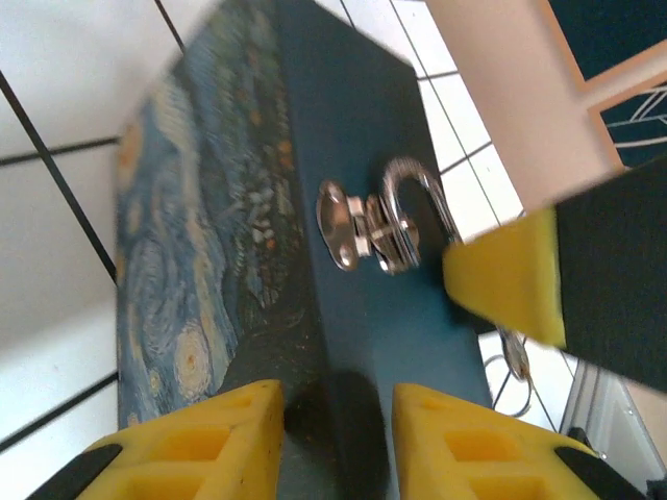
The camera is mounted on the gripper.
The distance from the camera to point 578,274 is 3.5 inches.
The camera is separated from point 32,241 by 6.6 inches.
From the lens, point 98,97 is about 8.0 inches away.
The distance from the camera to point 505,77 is 21.7 inches.
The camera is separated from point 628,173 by 3.2 inches.
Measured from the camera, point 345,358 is 3.6 inches away.
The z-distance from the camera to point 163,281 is 5.9 inches.
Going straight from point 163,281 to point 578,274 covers 5.1 inches.
